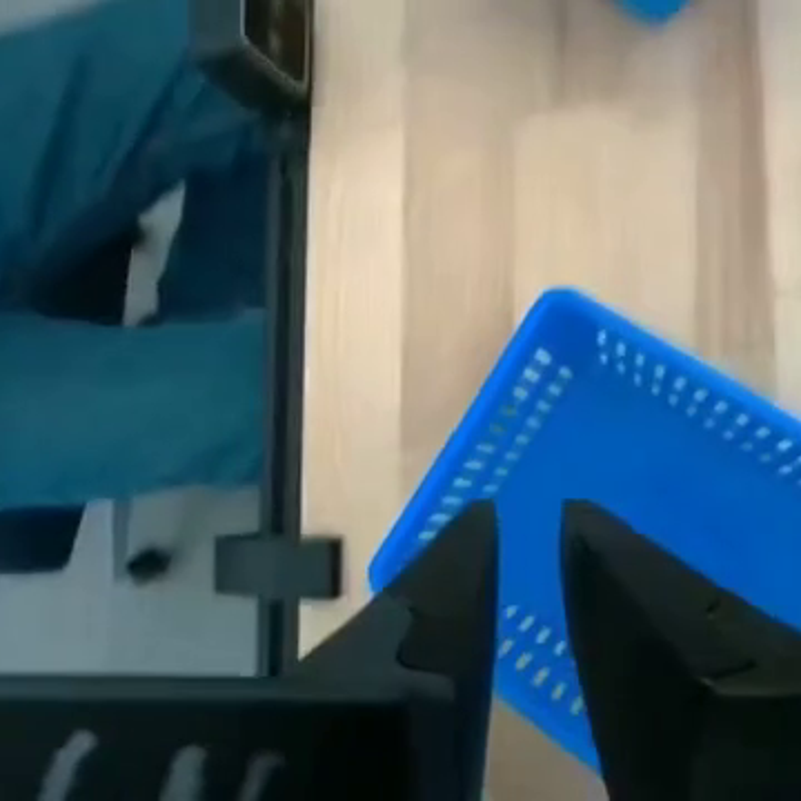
Operator check: the blue basket at (610, 423) left or right of TCP? right
How deep is the blue basket at (610, 423) relative to the fingertips, in the gripper's pointing direction? (Unit: centimetres) 14.8
